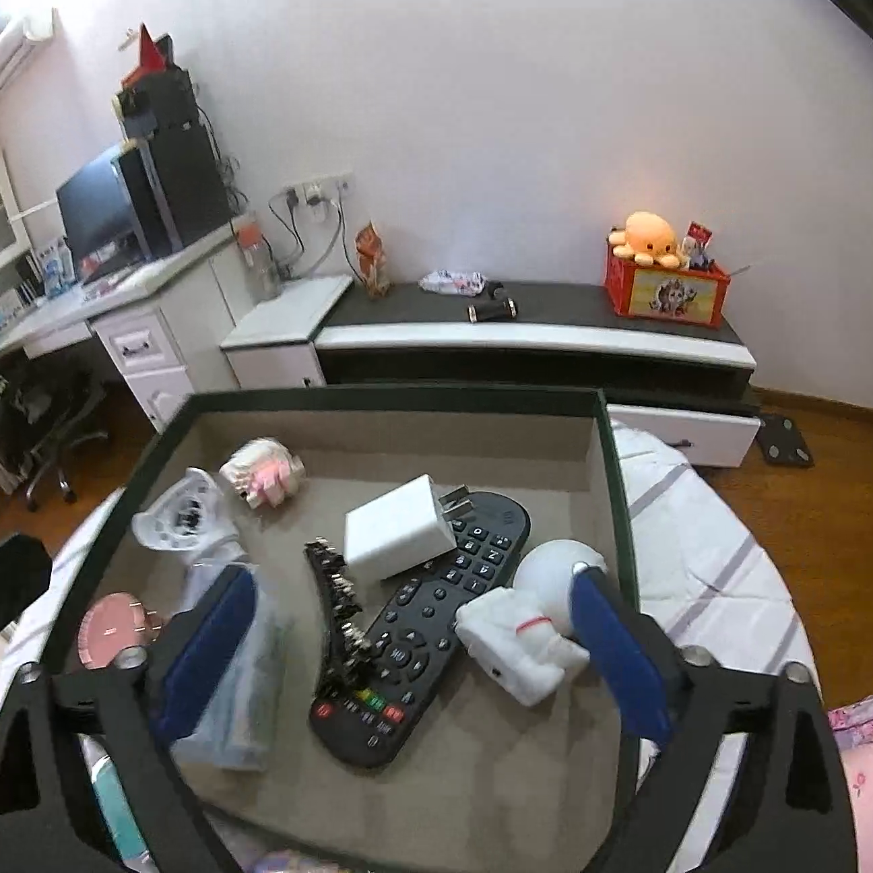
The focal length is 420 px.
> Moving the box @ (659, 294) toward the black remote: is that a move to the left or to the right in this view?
Left
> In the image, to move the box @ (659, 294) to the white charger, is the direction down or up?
Down
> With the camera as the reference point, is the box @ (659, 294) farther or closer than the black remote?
Farther
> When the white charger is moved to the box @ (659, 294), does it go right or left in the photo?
Right
